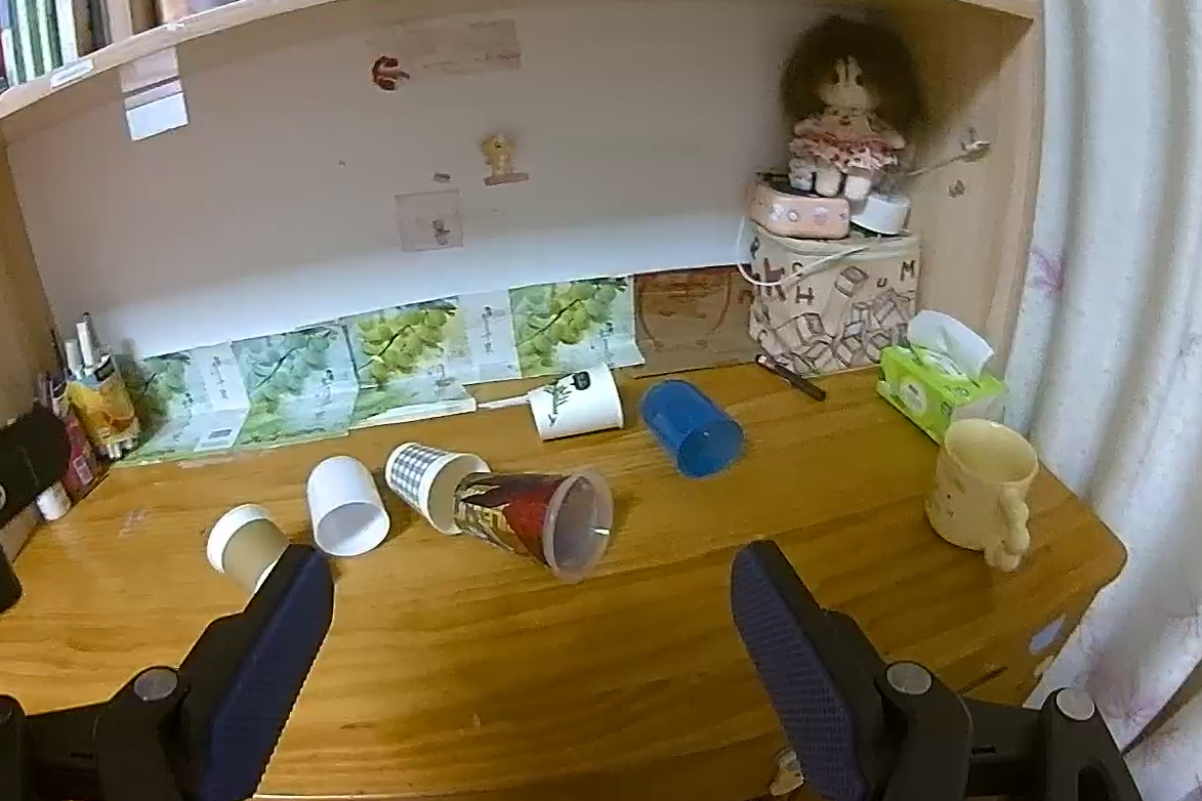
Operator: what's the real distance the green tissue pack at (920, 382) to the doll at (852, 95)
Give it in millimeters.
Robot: approximately 328 millimeters
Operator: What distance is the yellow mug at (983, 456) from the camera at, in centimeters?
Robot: approximately 45.1 centimeters
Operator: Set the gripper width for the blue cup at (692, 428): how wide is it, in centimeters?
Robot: approximately 6.3 centimeters
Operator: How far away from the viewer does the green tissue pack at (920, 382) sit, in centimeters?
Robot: approximately 57.3 centimeters
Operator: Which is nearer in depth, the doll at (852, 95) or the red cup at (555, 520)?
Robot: the red cup
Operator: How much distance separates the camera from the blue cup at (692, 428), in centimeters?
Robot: approximately 55.8 centimeters
